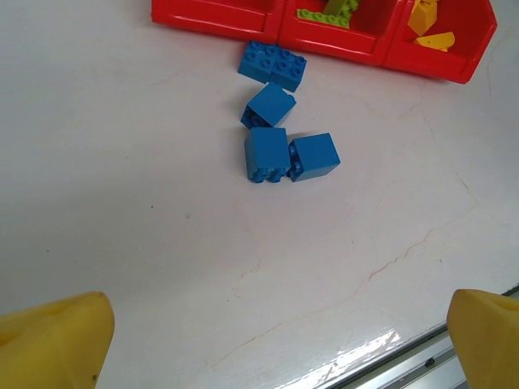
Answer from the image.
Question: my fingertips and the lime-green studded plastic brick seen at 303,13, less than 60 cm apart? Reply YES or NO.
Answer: YES

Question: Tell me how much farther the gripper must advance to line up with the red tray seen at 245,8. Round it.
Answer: About 29 cm

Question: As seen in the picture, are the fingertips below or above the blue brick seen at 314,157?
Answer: Below

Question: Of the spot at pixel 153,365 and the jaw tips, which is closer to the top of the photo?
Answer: The jaw tips

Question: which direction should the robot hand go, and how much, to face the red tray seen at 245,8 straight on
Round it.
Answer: 3 cm to the left and 8 cm up

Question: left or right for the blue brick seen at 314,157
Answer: Right

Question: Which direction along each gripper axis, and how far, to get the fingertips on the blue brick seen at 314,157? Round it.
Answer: 3 cm to the right, 4 cm down and 21 cm forward

